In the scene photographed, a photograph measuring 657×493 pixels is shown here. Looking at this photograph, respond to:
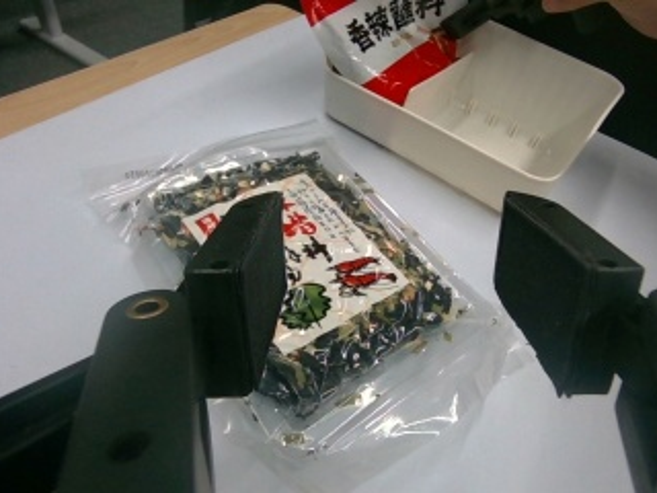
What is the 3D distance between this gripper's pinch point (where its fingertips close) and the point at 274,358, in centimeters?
14.9

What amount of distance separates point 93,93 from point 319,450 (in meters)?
0.361

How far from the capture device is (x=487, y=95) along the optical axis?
17.25 inches

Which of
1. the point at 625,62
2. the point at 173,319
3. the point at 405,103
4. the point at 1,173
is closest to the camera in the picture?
the point at 173,319

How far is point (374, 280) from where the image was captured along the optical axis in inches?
11.20

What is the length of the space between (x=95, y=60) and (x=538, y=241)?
5.924 ft

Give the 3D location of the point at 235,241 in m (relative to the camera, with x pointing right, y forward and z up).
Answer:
(-0.018, 0.087, 0.001)

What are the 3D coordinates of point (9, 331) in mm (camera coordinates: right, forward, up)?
(-167, 247, -45)

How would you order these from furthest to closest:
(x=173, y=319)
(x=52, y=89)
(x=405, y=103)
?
(x=52, y=89), (x=405, y=103), (x=173, y=319)

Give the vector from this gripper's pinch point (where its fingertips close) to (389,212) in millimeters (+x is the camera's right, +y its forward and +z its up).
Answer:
(33, 225, 21)

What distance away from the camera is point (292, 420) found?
0.728 feet

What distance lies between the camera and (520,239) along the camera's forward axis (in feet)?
0.312

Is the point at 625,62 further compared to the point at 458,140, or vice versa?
the point at 625,62

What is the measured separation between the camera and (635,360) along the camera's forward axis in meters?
0.069

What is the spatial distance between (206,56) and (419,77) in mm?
223

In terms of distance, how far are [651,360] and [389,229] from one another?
0.846 feet

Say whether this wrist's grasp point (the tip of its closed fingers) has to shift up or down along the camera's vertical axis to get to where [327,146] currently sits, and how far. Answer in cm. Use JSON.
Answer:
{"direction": "up", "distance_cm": 7.8}

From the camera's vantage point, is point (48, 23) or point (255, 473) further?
point (48, 23)

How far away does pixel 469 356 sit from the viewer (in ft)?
0.881

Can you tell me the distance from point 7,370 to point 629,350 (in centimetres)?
26.9

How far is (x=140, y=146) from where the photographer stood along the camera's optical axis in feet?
1.174

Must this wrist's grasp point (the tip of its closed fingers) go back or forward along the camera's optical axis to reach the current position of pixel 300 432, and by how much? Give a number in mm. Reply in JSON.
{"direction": "forward", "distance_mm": 112}

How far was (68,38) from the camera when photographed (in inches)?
63.79

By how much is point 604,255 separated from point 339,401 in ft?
0.599

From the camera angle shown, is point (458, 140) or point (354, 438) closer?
point (354, 438)

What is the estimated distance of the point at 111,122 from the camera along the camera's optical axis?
37.2 centimetres

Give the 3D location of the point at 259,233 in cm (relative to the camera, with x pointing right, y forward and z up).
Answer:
(-1.4, 9.2, 0.3)
